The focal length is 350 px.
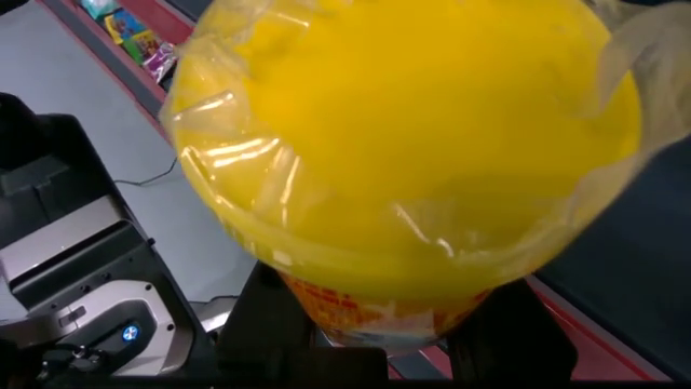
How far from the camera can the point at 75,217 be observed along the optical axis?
0.46 m

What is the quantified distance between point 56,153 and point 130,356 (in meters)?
0.32

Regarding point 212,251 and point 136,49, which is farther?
point 212,251

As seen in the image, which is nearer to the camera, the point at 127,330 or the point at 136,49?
the point at 127,330

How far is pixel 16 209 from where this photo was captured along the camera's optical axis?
46.4cm

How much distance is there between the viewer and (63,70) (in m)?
1.75

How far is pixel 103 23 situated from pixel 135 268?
0.98m

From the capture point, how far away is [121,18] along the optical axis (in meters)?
1.05

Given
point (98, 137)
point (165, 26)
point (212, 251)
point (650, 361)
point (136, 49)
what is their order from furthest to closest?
1. point (98, 137)
2. point (212, 251)
3. point (136, 49)
4. point (165, 26)
5. point (650, 361)

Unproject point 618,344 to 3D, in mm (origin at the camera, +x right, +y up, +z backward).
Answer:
(149, -80, -193)

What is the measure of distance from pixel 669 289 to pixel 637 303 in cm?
2.2

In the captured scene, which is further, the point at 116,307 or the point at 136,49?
the point at 136,49

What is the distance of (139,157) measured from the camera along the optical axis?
1.46 meters

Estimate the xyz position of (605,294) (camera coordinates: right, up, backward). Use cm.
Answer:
(15.1, -5.7, -20.4)

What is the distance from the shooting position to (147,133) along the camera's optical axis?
4.935ft

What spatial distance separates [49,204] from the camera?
469 mm

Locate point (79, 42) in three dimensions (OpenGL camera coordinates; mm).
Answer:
(-1307, 761, -1752)

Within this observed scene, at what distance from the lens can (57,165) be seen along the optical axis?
501mm

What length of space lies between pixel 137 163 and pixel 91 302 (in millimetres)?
1191

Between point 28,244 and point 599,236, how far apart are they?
590mm

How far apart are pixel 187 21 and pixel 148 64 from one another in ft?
2.29

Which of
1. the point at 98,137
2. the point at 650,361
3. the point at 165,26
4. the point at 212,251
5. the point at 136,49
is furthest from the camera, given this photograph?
the point at 98,137

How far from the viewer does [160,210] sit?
54.03 inches
